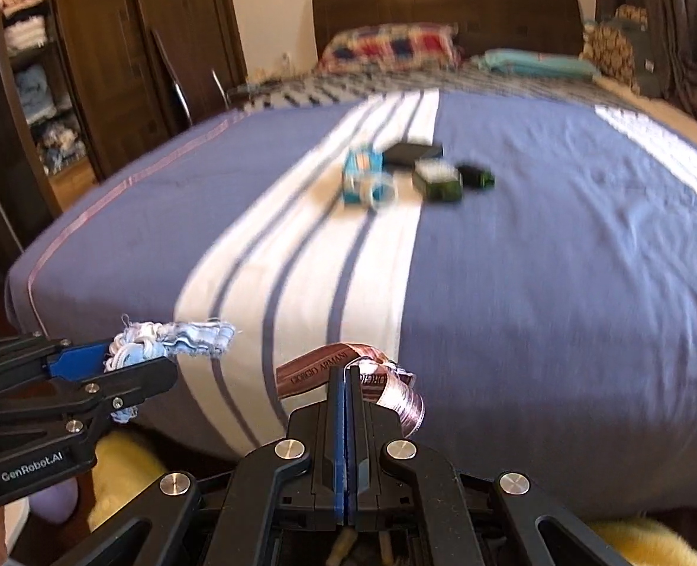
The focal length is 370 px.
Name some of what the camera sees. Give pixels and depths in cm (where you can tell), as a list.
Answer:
- pink-brown printed ribbon (322, 365)
- wardrobe (62, 49)
- rag (180, 342): 17.6 cm

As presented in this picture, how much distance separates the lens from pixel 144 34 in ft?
4.09

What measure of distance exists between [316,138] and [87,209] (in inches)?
18.58

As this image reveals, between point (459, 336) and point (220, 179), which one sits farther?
point (220, 179)

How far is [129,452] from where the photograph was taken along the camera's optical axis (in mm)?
557

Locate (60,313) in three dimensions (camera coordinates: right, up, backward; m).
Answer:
(-0.391, -0.039, -0.380)

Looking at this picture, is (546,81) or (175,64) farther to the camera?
(175,64)

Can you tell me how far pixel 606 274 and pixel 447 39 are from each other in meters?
1.54

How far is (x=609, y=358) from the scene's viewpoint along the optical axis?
20.0 cm

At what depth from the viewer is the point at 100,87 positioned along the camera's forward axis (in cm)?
113.6

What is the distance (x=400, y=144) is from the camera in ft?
1.53

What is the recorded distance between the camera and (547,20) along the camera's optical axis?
1314mm

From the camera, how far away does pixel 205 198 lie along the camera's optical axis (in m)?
0.49

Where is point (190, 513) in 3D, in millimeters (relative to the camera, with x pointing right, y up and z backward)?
(-31, -45, -56)

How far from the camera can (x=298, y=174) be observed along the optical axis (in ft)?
1.64

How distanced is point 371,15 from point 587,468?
2.10 meters

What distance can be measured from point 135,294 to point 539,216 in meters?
0.41

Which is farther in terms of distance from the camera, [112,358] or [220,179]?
[220,179]
